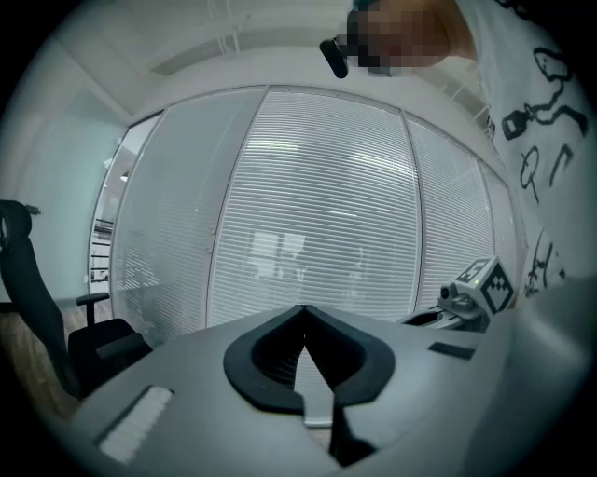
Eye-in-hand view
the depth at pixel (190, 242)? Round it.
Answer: Approx. 65 centimeters
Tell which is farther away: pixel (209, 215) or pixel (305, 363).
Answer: Pixel (209, 215)
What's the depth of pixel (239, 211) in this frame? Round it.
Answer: Approx. 67 centimeters
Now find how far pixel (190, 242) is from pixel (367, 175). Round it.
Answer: Approx. 103 centimeters
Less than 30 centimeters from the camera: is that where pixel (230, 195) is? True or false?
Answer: False
